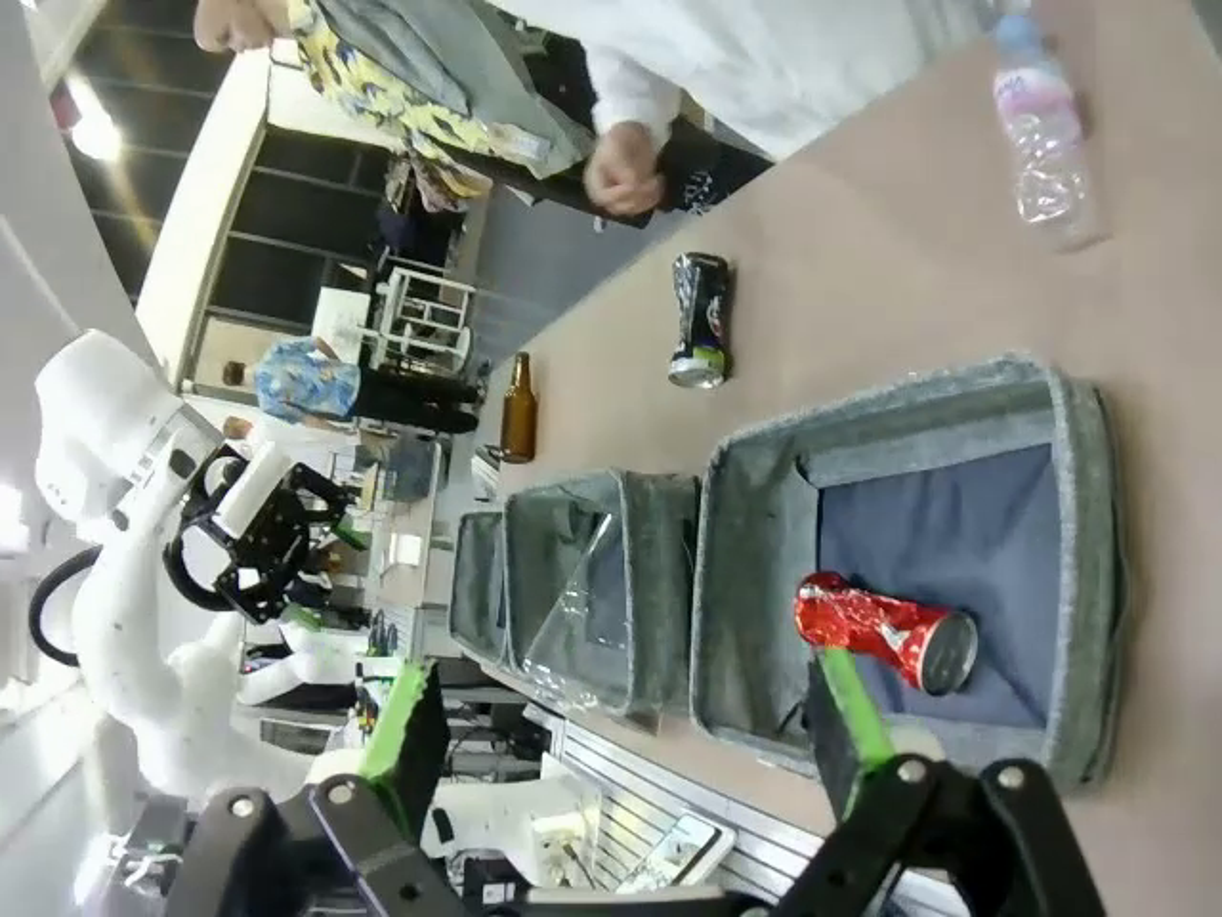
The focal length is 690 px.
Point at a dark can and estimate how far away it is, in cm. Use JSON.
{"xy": [701, 316], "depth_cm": 64.7}
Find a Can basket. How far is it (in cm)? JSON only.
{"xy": [1089, 572], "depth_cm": 25.9}
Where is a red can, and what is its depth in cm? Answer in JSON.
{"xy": [884, 631], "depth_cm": 38.5}
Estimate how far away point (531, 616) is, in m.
0.82
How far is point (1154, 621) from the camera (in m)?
0.27
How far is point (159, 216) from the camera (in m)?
4.13
